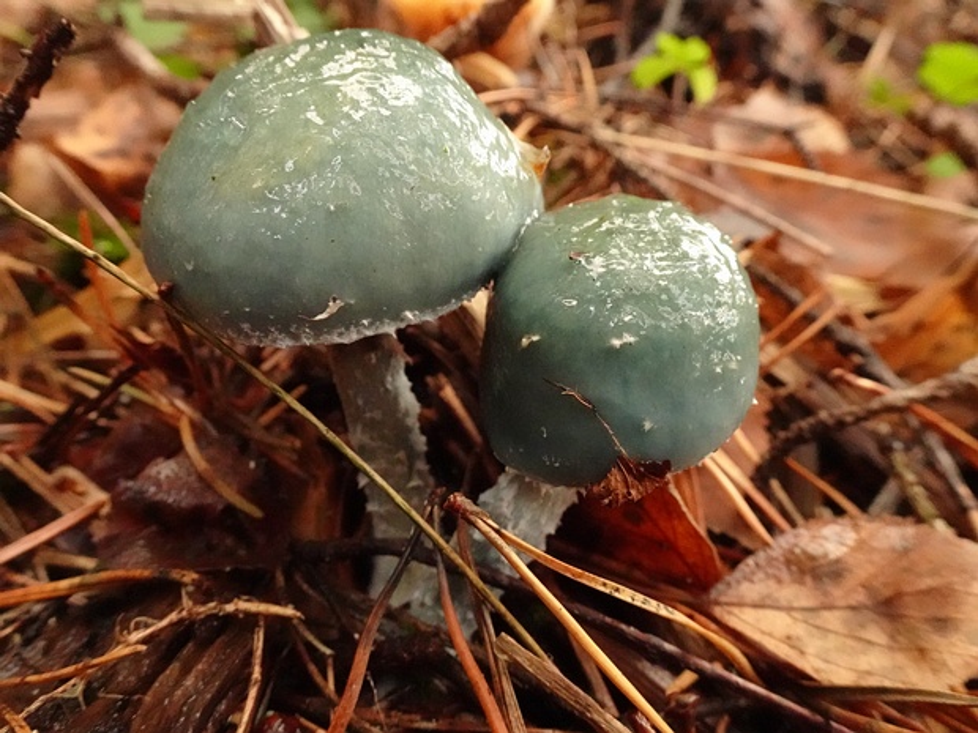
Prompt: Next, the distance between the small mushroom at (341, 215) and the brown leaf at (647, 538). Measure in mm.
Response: 53 mm

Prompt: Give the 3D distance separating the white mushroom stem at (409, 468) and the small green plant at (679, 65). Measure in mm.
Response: 109 mm

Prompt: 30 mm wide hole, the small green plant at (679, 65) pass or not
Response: yes

